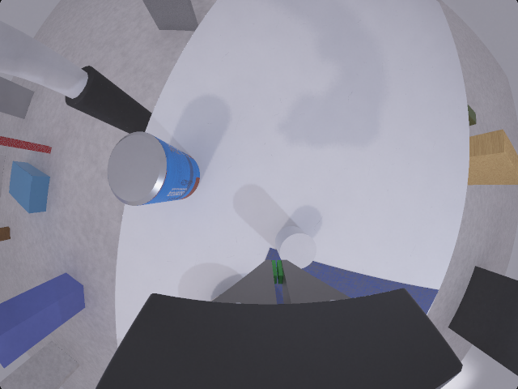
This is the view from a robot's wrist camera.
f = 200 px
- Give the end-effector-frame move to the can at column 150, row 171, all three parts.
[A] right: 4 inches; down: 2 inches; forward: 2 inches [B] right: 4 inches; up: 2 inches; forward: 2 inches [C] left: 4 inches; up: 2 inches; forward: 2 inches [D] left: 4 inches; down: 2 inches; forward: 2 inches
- C
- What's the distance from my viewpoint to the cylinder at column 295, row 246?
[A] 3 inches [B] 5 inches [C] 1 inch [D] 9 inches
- D
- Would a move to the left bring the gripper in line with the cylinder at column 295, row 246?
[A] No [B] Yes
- A
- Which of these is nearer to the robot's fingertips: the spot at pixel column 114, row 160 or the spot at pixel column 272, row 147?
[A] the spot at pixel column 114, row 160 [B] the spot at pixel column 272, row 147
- A
